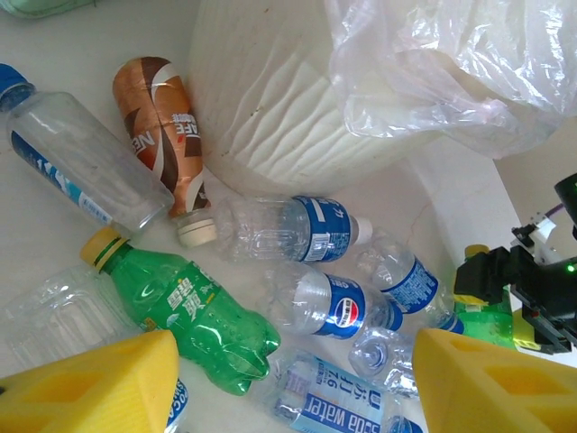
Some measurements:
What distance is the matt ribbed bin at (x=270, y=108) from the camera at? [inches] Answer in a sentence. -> Along the camera's viewing axis, the matt ribbed bin at (x=270, y=108) is 9.8 in out.
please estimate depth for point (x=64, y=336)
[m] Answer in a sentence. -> The distance between the lens and point (x=64, y=336) is 0.258 m.
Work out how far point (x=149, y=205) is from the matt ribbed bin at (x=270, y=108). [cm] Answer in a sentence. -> The actual distance between point (x=149, y=205) and the matt ribbed bin at (x=270, y=108) is close to 11.7 cm.
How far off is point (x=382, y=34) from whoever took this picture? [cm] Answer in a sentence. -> In this image, the depth of point (x=382, y=34) is roughly 15.1 cm.
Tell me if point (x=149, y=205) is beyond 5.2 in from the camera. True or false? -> true
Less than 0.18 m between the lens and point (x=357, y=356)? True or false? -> false
